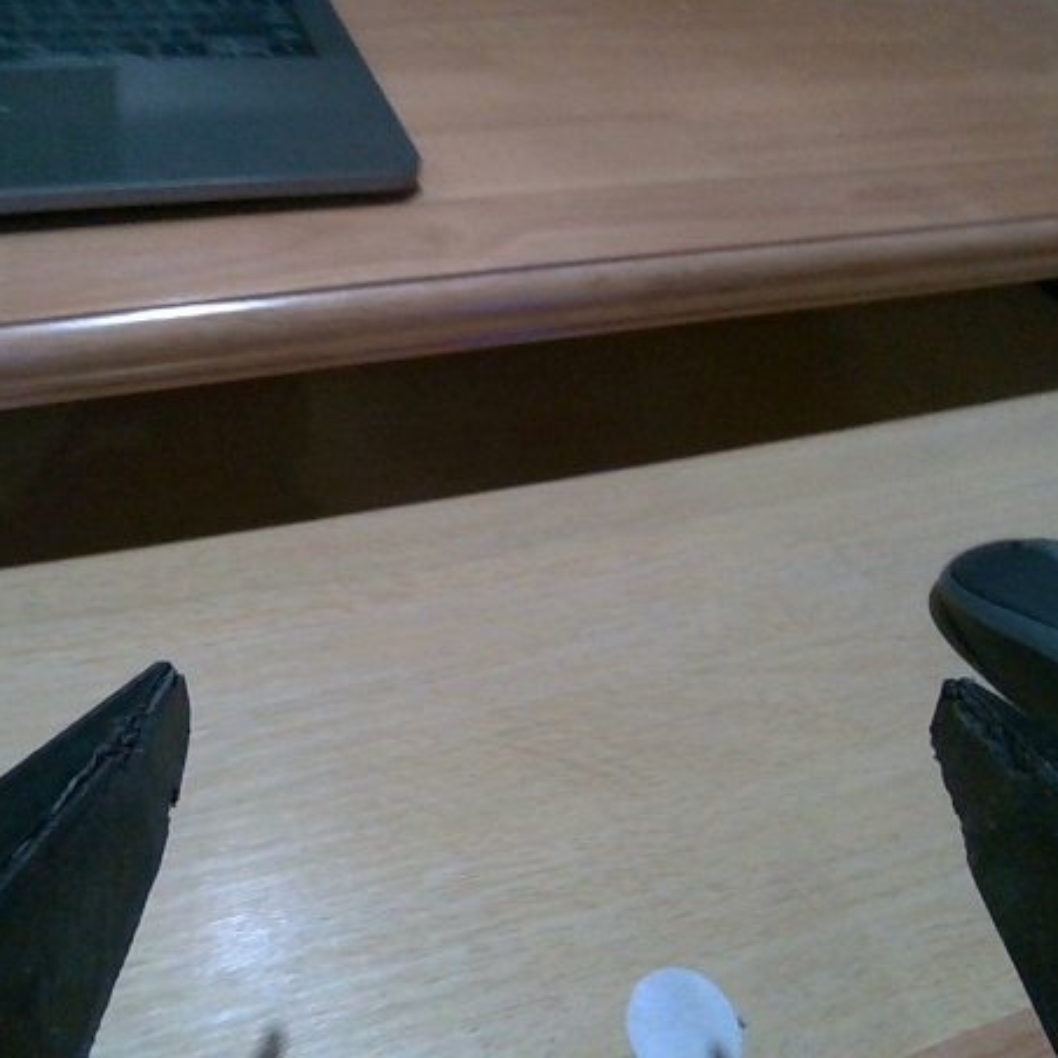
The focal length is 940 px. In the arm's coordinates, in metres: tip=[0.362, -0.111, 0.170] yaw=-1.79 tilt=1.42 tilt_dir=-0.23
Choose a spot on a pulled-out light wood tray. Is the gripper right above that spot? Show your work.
Pulled-out light wood tray: pixel (436, 710)
Spot straight below the gripper: below the image
Offset right in the image ≈ -0.012 m
Offset up in the image ≈ 0.095 m
Image right, in the arm's axes = (cos(yaw), sin(yaw)) = (cos(-1.79), sin(-1.79)) = (-0.217, -0.976)
Image up, in the arm's axes = (-sin(yaw), cos(yaw)) = (0.976, -0.217)
Move = offset right × image right + offset up × image up = -0.012 × (-0.217, -0.976) + 0.095 × (0.976, -0.217) = (0.095, -0.009) m
Goal = tip + move = (0.362, -0.111) + (0.095, -0.009) = (0.457, -0.120) m
Length of the move = √(0.095² + (-0.009)²) = 0.095 m
Lined up (within 0.02 m)? 0.095 ≥ 0.02, so no
